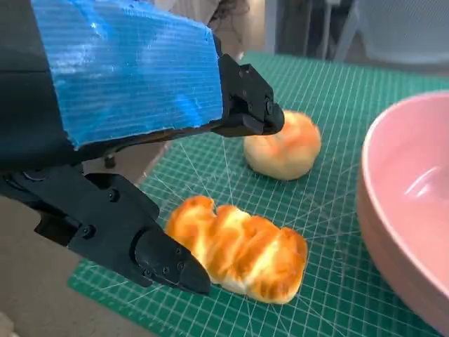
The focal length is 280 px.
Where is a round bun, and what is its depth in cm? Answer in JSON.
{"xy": [284, 144], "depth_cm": 26.4}
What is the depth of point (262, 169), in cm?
28.2
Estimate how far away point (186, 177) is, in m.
0.299
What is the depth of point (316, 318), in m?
0.202
